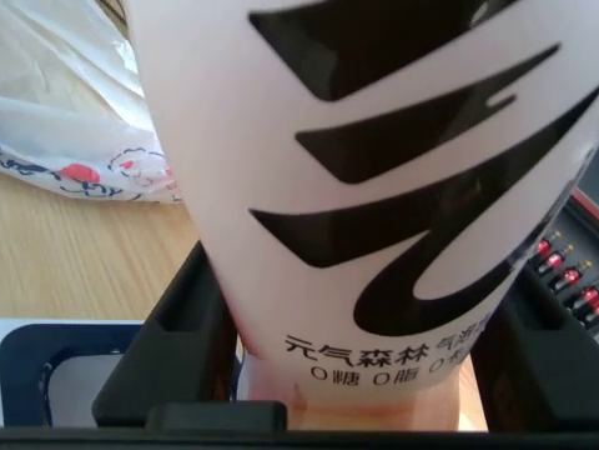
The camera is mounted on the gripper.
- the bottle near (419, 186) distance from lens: 5.3 centimeters
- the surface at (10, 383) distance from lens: 11.3 centimeters
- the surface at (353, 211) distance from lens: 5.5 centimeters
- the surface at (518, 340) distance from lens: 7.6 centimeters
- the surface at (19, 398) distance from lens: 11.2 centimeters
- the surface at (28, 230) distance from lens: 24.0 centimeters
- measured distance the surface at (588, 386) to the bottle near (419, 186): 4.8 centimeters
